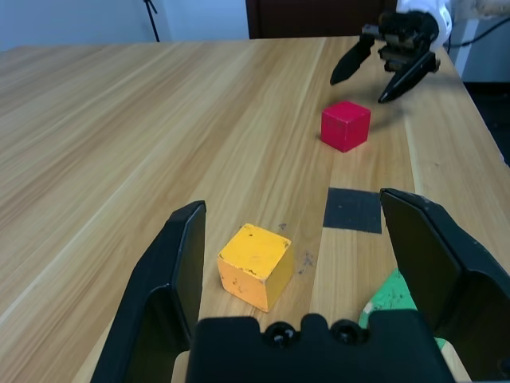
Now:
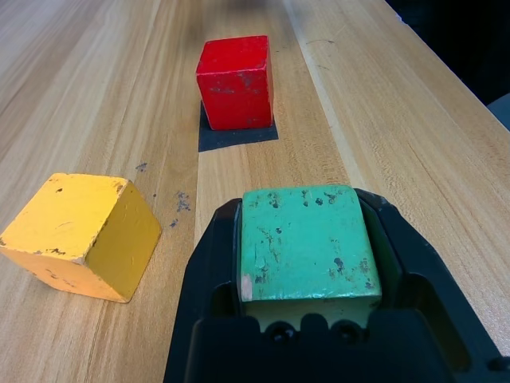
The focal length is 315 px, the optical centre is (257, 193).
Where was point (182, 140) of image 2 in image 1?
[312, 214]
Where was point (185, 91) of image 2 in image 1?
[318, 176]
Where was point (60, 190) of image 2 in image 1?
[251, 235]
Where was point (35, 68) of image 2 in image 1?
[213, 128]
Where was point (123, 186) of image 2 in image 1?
[288, 244]
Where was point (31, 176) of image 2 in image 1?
[210, 210]
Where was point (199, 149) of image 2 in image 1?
[323, 224]
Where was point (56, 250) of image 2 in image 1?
[251, 270]
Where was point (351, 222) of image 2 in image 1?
hidden
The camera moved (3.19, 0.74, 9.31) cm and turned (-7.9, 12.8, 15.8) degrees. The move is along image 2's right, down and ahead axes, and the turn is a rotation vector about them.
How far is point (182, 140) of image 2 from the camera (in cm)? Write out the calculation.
In image 1: (312, 214)
Lens distortion: small
Corrected for the turn = (312, 214) rotated by (7.9, -12.8, -15.8) degrees = (240, 165)
Disparity in x = 240 - 182 = 58 px
Pixels from centre = 240 - 257 = -17 px
Depth = (focal length * move right - pixels from centre * move ahead) / disparity = (315 * 3.19 - (-17) * 9.31) / 58 = (1004.85 - (-158.27)) / 58 = 1163.12 / 58 = 20.1 cm
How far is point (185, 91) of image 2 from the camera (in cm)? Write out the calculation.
In image 1: (318, 176)
Lens distortion: small
Corrected for the turn = (318, 176) rotated by (7.9, -12.8, -15.8) degrees = (235, 126)
Disparity in x = 235 - 185 = 50 px
Pixels from centre = 235 - 257 = -22 px
Depth = (focal length * move right - pixels from centre * move ahead) / disparity = (315 * 3.19 - (-22) * 9.31) / 50 = (1004.85 - (-204.82)) / 50 = 1209.67 / 50 = 24.2 cm
